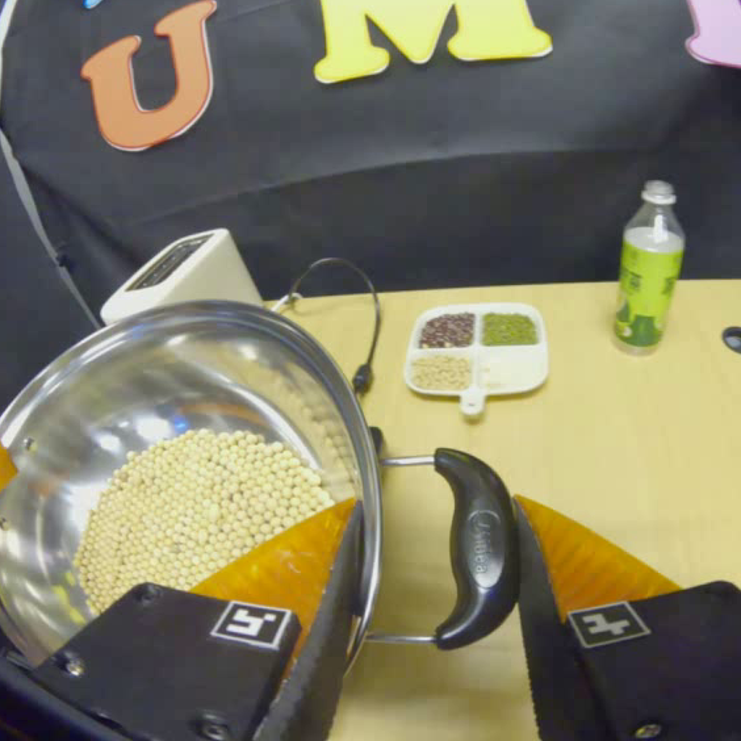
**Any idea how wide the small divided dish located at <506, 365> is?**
Probably around 16.2 cm.

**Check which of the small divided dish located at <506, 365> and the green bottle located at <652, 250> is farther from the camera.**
The farther one is the small divided dish.

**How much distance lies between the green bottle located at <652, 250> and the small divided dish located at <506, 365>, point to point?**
Looks like 20.9 cm.

